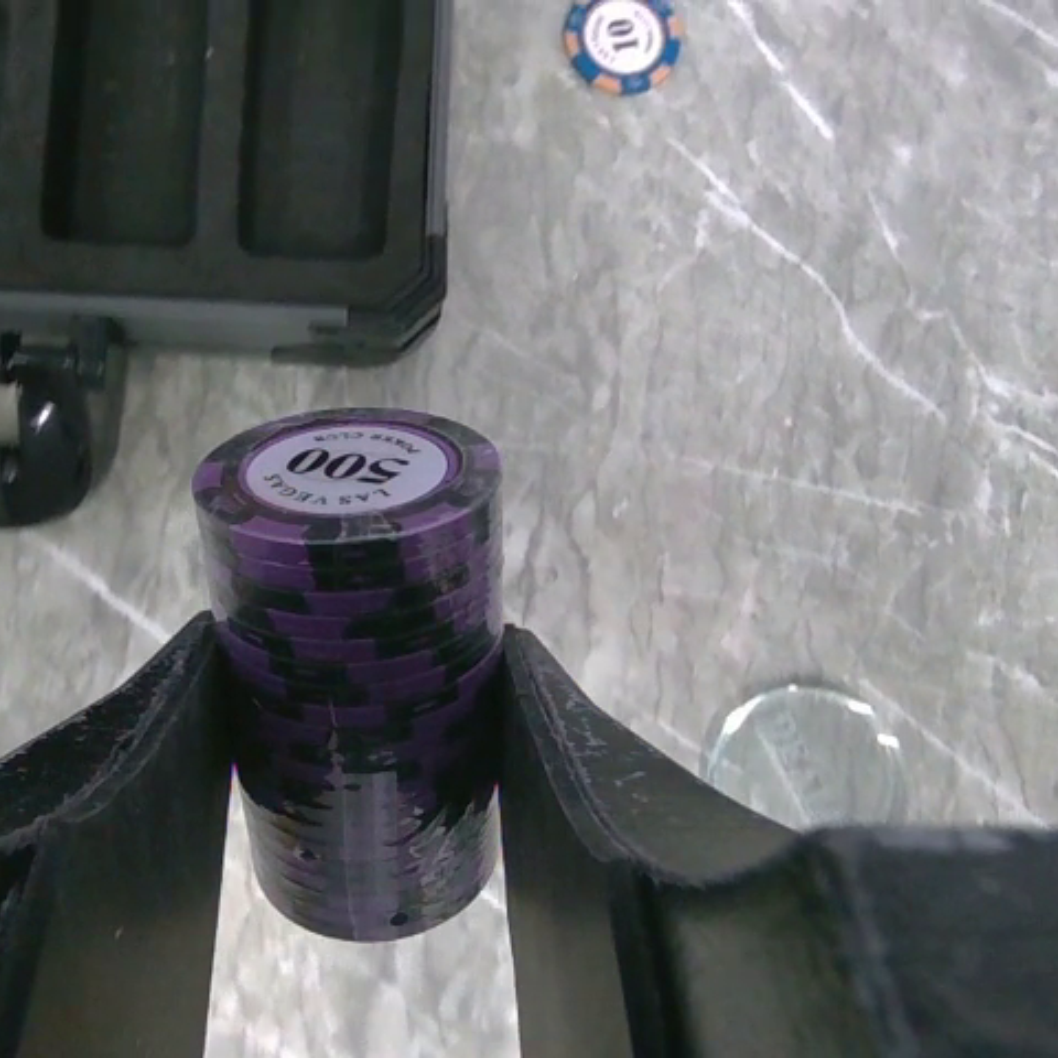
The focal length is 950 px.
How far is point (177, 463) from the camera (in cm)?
30.0
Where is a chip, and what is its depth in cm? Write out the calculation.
Location: (602, 42)
Edge pixels: (567, 48), (679, 48)
Size in the image = 679 − 567 = 112 px
Actual size ≈ 3.9 cm
Distance from the camera = focal length × actual size ÷ size in the image = 950 × 3.9 ÷ 112 = 33.1 cm
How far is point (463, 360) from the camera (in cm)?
31.0
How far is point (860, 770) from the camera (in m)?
0.304
